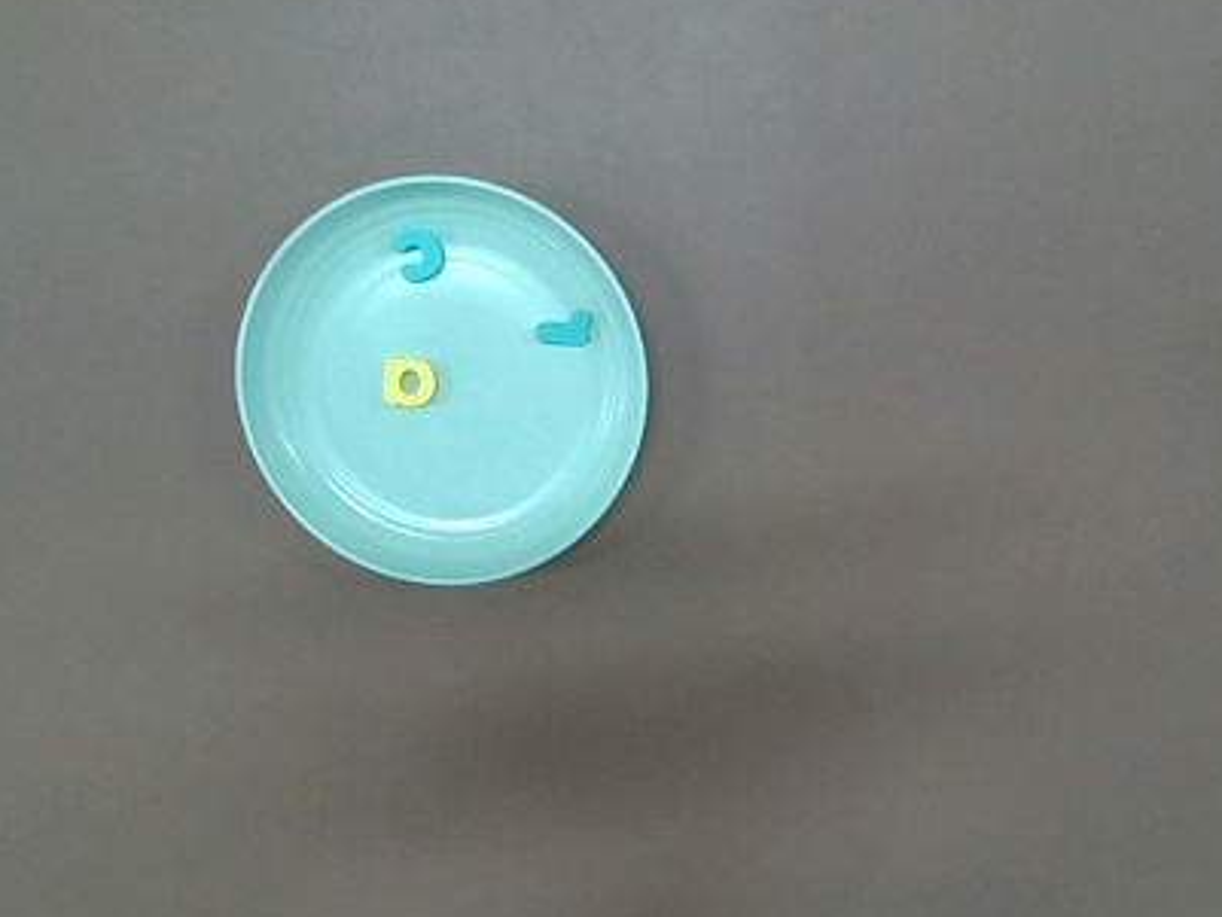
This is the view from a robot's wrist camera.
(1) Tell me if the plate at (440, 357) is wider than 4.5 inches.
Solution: yes
